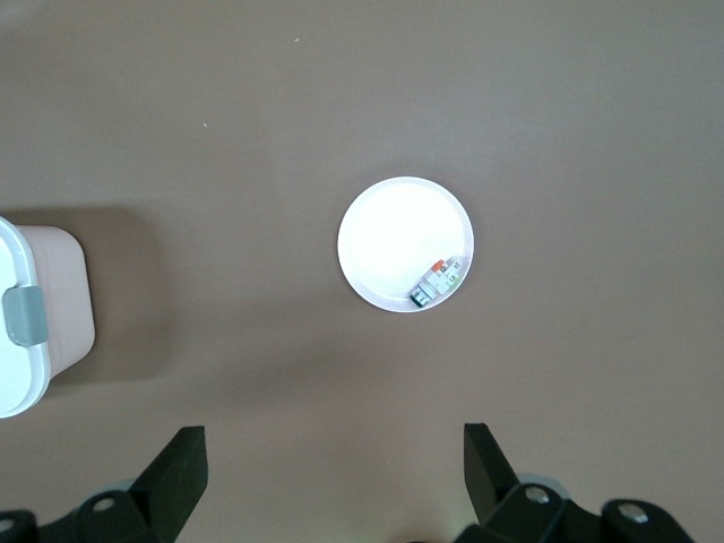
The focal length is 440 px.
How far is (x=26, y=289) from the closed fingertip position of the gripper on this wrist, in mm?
474

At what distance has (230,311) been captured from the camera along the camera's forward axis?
0.633 m

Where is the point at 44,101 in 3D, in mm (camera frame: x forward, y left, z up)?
(599, 442, 238)

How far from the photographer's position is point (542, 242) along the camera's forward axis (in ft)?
2.000

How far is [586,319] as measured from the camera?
623 millimetres

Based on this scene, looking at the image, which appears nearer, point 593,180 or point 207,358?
point 593,180

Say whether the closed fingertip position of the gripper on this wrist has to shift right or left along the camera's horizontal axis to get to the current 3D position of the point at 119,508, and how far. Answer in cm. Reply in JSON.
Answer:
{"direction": "left", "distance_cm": 4.7}

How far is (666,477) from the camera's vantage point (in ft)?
2.144

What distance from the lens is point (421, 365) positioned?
25.10 inches

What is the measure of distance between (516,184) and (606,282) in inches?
7.48

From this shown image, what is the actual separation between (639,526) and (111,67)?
724 millimetres

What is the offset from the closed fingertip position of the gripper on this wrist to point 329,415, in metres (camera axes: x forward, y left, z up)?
(0.487, 0.041, -0.152)

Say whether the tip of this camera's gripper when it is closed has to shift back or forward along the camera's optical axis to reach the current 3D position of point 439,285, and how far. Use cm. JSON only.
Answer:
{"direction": "forward", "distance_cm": 42.9}

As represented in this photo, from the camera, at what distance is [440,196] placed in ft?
1.969

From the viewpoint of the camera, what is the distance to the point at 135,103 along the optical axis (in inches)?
23.49

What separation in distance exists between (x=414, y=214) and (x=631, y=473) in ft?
1.676

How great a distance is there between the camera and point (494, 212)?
60.6cm

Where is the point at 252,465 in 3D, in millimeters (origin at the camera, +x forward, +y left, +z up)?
(665, 171, -294)

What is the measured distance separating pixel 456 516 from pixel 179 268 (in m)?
0.560

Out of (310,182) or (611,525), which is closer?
(611,525)

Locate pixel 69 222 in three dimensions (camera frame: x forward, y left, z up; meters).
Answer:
(0.620, 0.422, 0.073)

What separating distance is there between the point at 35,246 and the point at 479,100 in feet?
1.922

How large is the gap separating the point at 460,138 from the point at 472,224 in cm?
11.8

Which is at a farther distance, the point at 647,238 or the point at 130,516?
the point at 647,238

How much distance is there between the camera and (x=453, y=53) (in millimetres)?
579
